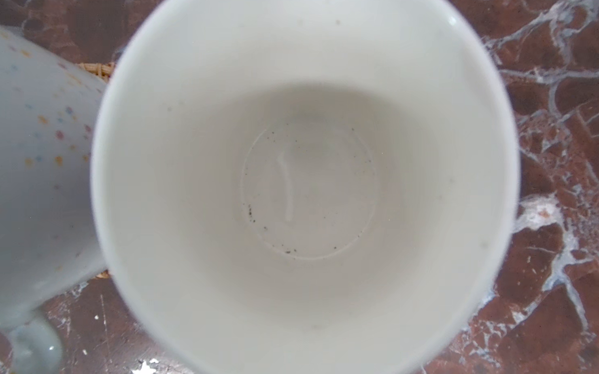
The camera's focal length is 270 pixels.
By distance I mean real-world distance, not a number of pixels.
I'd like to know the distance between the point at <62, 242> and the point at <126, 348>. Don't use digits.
One hundred eight millimetres
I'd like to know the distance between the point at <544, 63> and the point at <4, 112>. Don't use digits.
Two hundred thirty-two millimetres
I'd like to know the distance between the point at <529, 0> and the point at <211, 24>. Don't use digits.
One hundred ninety millimetres
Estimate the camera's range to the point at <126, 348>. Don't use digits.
One hundred fifty-seven millimetres
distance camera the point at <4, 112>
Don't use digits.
Sixty-three millimetres
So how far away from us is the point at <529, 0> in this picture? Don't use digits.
One hundred fifty-one millimetres
